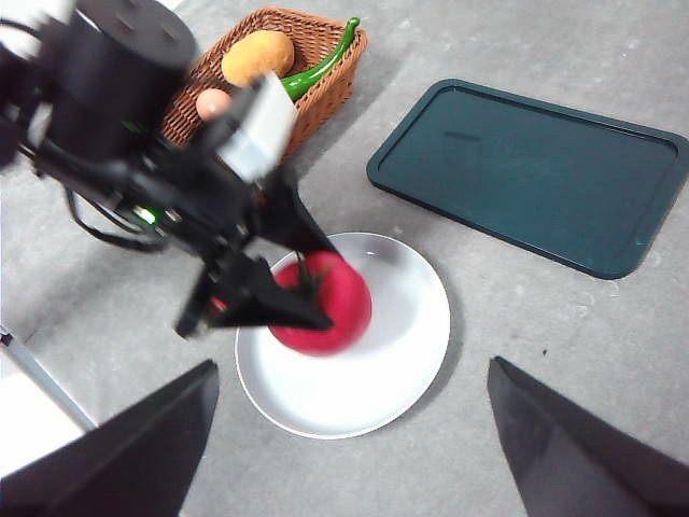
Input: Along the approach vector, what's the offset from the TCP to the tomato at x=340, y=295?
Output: roughly 210 mm
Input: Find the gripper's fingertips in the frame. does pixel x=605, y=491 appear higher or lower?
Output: lower
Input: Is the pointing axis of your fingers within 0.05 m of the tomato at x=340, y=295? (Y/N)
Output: N
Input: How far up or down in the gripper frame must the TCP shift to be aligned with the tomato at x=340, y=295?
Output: 80 mm down
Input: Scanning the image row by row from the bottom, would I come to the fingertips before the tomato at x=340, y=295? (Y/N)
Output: Y
